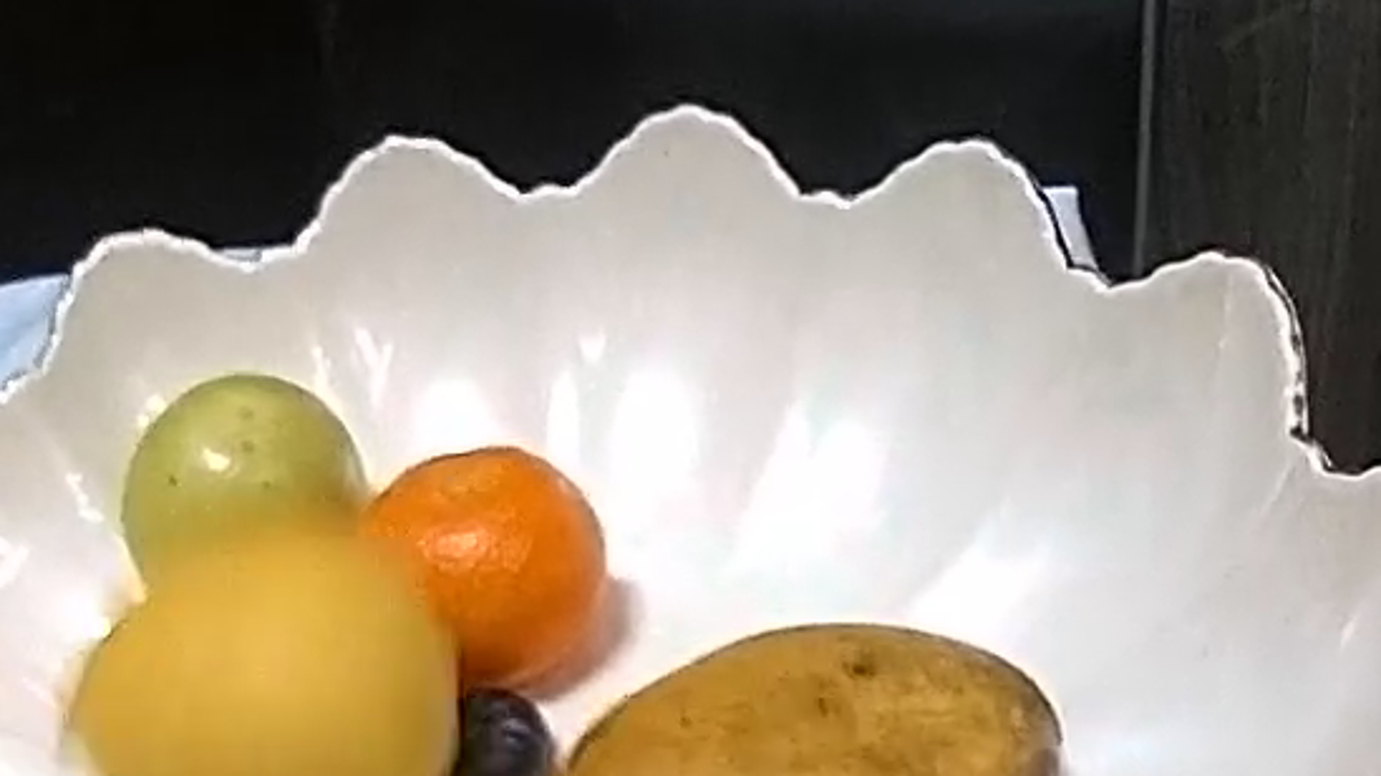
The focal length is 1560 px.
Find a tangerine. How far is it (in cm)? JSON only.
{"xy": [492, 560], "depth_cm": 25.7}
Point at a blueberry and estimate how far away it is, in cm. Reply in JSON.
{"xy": [505, 749], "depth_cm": 24.9}
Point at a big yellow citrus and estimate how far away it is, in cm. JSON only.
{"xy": [270, 711], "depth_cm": 21.3}
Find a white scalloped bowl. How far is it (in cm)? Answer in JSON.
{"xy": [984, 409], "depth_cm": 27.8}
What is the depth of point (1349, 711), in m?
0.20
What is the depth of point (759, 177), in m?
0.30
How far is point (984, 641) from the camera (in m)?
0.27
